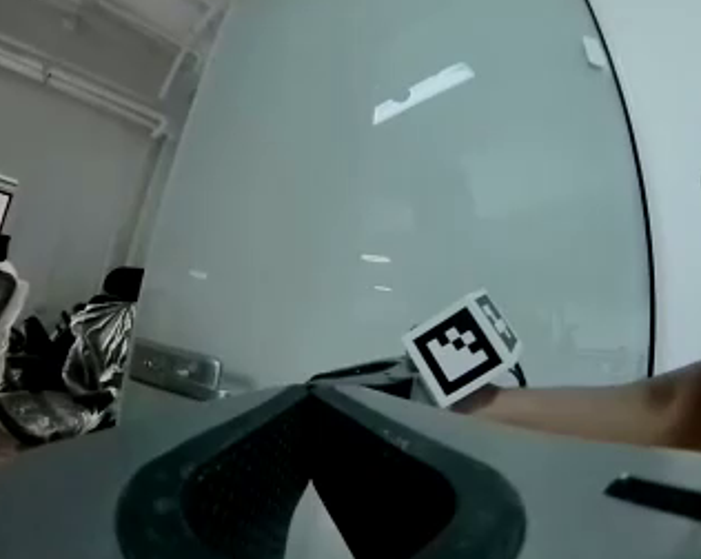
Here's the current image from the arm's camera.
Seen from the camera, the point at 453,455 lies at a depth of 0.073 m.
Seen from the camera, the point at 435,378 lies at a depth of 0.247 m.
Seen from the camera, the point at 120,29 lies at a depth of 2.225 m.
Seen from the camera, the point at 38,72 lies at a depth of 1.855 m.
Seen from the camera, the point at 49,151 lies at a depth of 2.162 m.
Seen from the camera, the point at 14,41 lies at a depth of 1.574 m.
